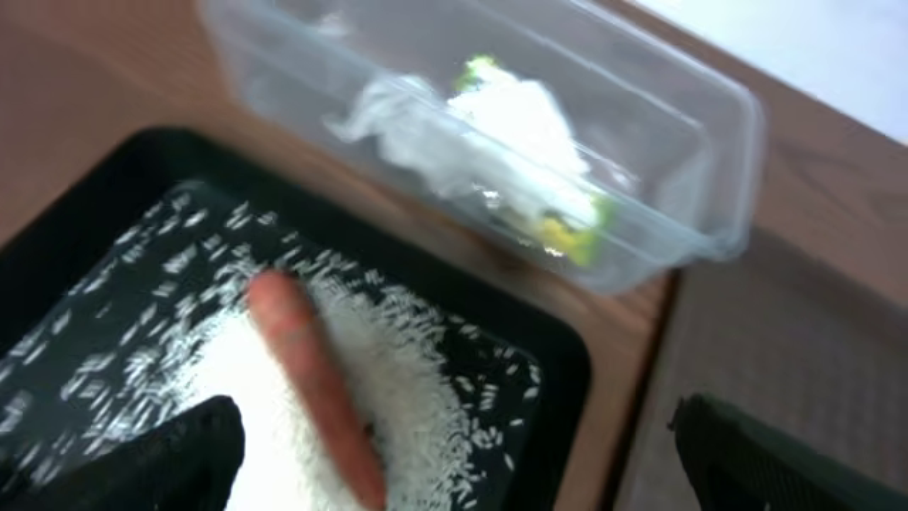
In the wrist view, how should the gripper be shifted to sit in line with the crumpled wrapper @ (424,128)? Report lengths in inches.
Left by 0.7 inches, then up by 1.0 inches.
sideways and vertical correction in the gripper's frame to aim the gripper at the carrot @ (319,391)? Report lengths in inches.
Left by 2.6 inches, then down by 3.3 inches.
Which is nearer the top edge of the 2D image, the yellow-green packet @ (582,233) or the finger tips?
The yellow-green packet @ (582,233).
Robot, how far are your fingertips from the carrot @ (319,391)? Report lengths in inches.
5.7 inches.
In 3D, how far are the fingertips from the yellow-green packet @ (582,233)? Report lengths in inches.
7.5 inches.
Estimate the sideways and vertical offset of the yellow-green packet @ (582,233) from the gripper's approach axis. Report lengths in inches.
Right by 2.8 inches, then down by 1.3 inches.
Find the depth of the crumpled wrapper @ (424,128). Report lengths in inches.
9.7 inches.
